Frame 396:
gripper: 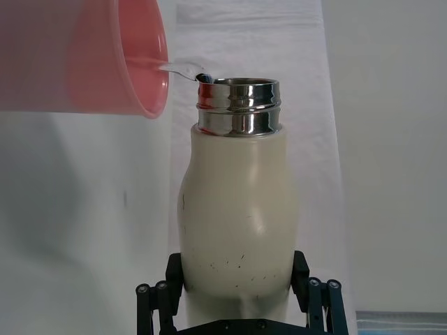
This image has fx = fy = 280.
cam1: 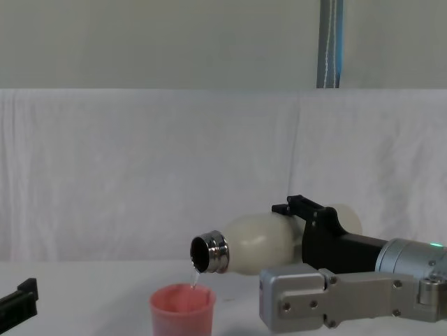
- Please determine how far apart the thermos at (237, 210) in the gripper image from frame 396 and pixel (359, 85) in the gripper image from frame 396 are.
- 29.0 inches
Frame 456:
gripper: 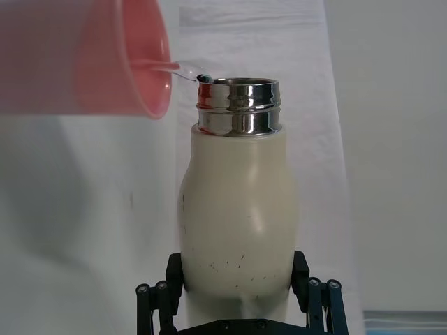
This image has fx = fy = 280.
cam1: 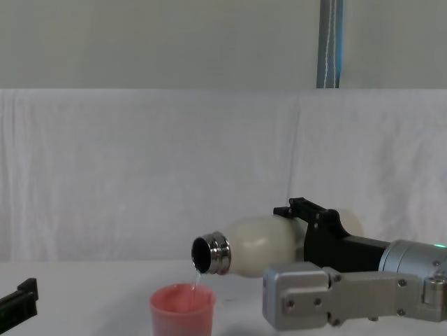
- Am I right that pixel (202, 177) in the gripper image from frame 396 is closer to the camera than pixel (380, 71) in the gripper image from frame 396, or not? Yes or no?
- yes
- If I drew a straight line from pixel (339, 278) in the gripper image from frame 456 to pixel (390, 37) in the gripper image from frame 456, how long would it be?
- 25.0 inches
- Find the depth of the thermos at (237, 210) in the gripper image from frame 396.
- 4.8 inches
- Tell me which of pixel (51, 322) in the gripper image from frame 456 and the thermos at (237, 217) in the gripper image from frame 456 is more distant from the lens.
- pixel (51, 322) in the gripper image from frame 456
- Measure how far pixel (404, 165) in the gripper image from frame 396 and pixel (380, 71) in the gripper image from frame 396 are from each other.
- 10.1 inches
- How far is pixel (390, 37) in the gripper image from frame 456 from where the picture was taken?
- 28.1 inches
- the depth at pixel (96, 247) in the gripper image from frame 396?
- 9.3 inches
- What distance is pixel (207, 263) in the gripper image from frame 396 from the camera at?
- 5.4 inches
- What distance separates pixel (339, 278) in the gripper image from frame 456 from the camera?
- 18.4 inches
